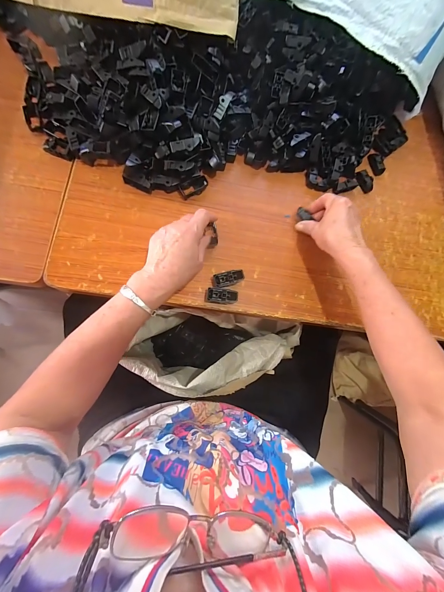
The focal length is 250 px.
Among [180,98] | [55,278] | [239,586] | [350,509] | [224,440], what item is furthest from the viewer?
[180,98]

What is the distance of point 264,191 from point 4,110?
456 mm

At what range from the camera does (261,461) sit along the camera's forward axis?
0.28 m

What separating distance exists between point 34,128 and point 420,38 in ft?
2.17

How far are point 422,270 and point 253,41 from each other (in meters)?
0.54

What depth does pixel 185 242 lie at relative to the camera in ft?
1.12

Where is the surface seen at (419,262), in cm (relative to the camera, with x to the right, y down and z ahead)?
(38.1, -6.4, 49.0)

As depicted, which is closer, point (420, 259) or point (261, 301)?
point (261, 301)

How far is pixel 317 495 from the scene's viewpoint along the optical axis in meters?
0.23

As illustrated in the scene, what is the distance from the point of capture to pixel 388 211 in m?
0.51

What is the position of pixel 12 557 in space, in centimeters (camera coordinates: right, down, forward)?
(-13.4, 16.7, 16.2)

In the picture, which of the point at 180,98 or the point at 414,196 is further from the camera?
the point at 414,196

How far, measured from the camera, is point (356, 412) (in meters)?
0.93

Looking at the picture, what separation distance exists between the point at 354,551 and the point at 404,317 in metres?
0.25

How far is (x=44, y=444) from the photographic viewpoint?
254 millimetres

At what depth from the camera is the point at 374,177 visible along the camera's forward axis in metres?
0.52

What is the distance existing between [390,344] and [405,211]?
33.8cm

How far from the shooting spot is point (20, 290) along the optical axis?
935 mm

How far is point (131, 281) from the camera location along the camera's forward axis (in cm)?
33.7

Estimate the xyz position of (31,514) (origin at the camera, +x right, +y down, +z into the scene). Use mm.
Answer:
(-141, 162, 189)

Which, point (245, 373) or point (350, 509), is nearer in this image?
point (350, 509)

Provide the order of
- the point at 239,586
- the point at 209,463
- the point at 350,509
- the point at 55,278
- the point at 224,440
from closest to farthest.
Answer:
the point at 239,586 < the point at 350,509 < the point at 209,463 < the point at 224,440 < the point at 55,278

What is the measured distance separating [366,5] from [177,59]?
32.3 cm
